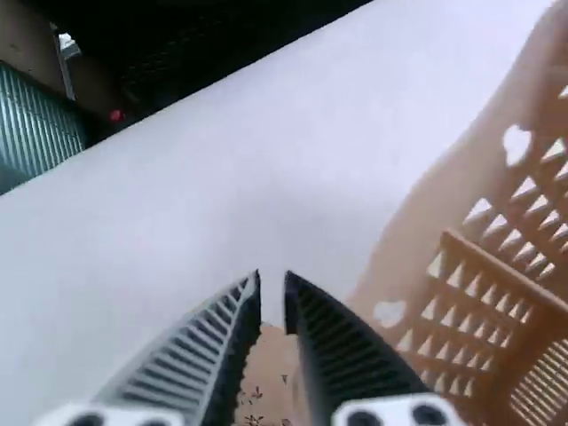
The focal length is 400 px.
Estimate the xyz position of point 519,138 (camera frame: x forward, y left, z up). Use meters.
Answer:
(0.295, -0.173, 0.055)

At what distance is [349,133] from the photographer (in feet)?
1.066

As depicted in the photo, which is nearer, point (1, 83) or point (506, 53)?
point (506, 53)

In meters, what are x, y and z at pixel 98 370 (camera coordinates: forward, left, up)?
(0.323, 0.148, -0.125)

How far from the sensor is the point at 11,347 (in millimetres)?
347

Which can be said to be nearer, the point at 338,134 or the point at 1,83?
the point at 338,134

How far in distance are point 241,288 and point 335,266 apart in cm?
18.3

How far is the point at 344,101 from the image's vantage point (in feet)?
1.094

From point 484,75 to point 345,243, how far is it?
168mm

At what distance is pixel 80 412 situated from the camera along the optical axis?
7.3cm

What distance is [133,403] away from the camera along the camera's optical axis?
0.080 meters

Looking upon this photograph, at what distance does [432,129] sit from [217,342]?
0.266m

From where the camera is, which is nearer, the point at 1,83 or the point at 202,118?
the point at 202,118

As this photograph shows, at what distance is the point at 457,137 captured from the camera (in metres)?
0.304

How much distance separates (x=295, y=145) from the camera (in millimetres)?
333

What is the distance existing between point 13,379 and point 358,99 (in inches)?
14.71

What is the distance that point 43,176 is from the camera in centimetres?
38.5

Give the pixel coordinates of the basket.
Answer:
(497, 293)
